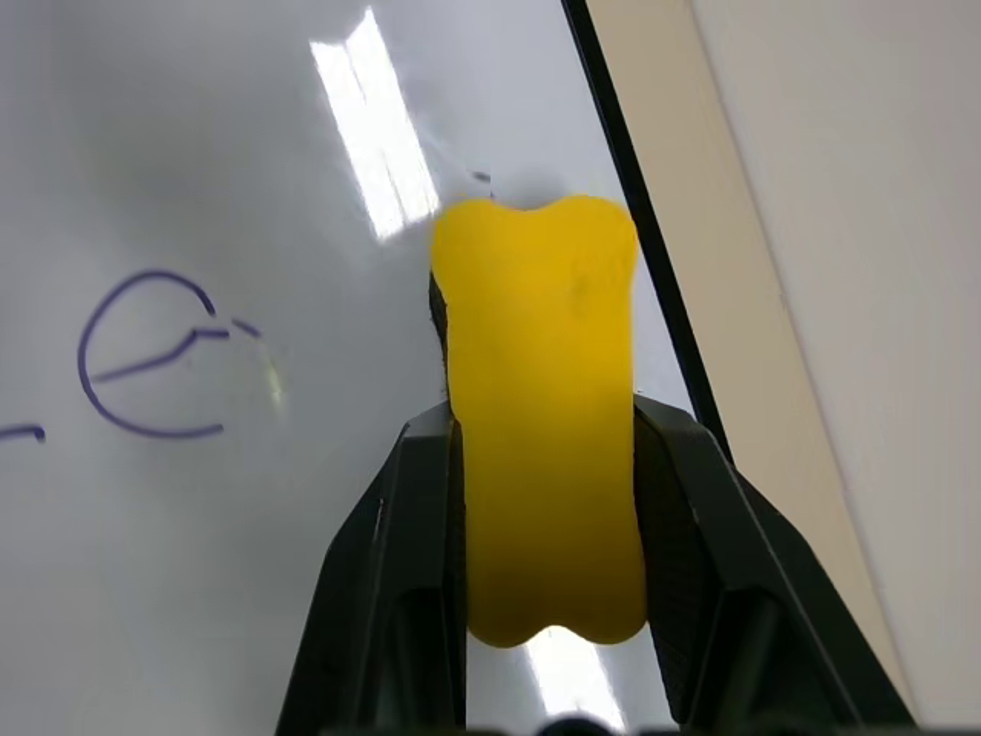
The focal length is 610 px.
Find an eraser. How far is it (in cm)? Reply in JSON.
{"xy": [537, 446], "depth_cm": 8.7}
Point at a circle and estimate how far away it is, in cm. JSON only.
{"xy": [155, 361], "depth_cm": 11.0}
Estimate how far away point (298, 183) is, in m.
0.11
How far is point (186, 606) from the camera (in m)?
0.11
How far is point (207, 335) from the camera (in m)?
0.11
